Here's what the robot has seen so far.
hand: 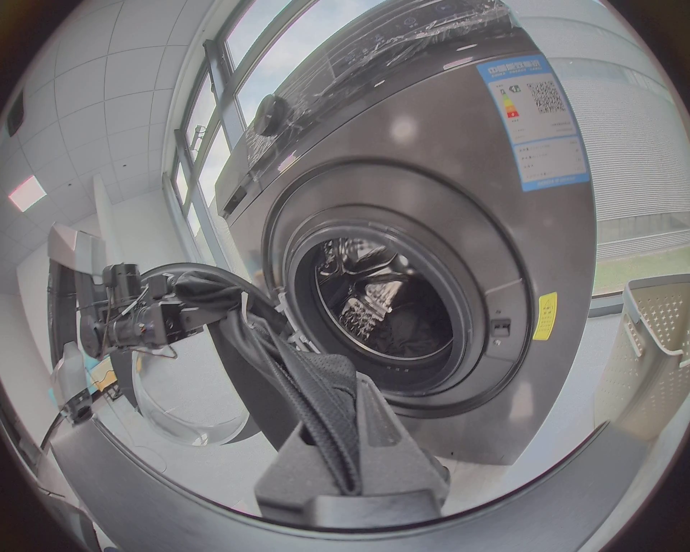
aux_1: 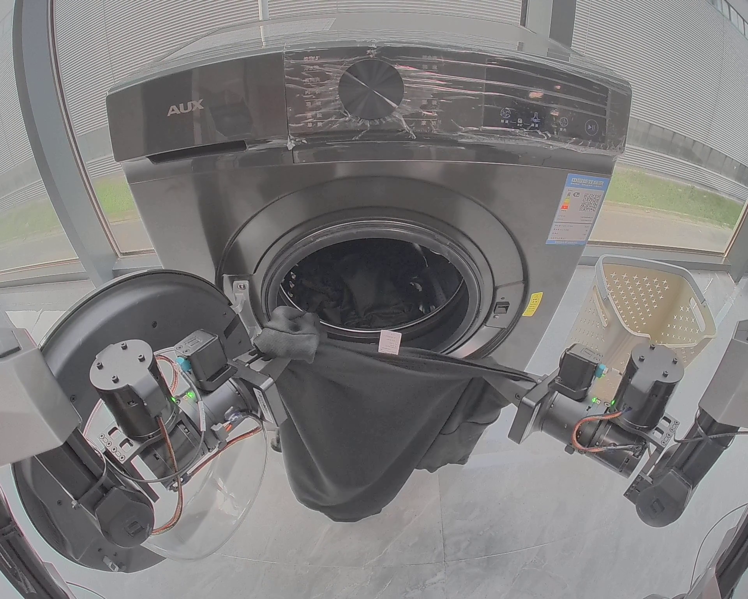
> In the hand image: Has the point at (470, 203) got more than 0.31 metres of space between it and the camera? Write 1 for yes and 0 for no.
0
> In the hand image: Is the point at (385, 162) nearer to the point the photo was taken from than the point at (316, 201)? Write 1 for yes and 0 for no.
1
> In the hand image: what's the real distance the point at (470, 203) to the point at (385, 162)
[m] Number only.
0.086
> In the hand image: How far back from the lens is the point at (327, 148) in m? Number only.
0.180
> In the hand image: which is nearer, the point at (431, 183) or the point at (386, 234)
point at (431, 183)
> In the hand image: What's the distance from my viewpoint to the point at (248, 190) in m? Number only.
0.285
